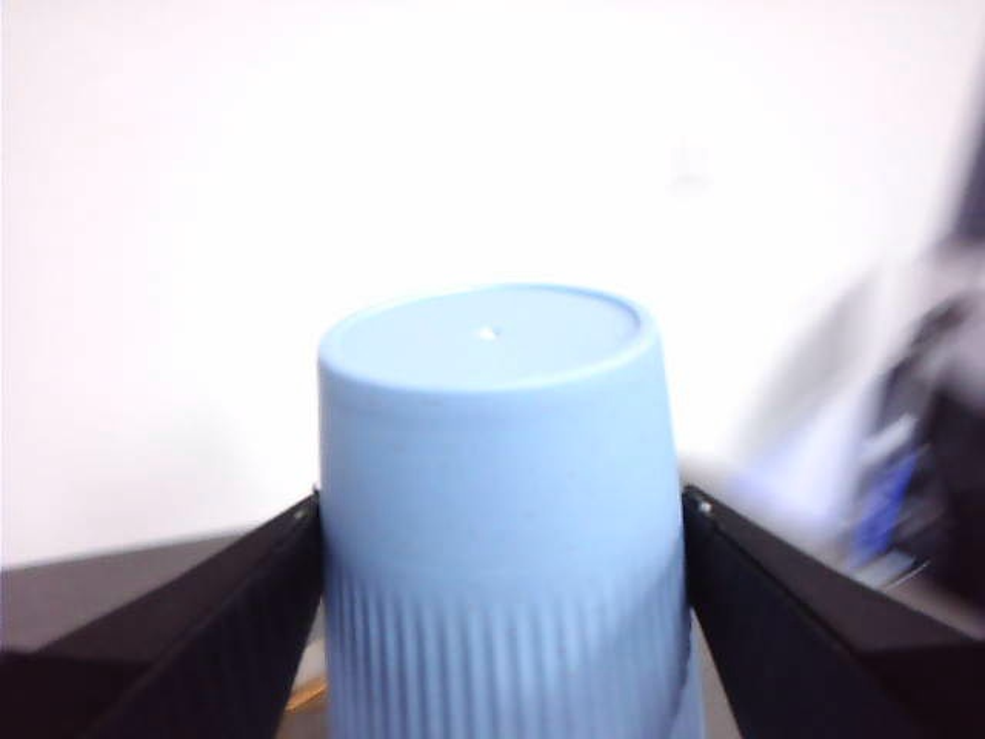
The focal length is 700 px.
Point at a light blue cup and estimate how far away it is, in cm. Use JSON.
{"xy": [504, 535], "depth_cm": 9.7}
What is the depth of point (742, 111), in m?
0.943
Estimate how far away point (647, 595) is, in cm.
10.8
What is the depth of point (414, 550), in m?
0.099
